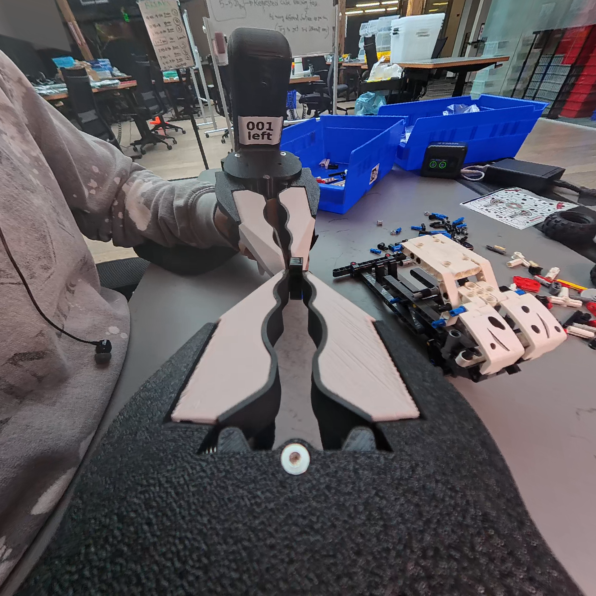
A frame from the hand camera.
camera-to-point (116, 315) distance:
26.6 centimetres
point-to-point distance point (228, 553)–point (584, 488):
23.4 centimetres
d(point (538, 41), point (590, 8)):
71.9 centimetres
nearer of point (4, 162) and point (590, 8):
Point (4, 162)
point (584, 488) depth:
15.5 centimetres
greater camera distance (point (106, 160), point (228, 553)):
Point (106, 160)
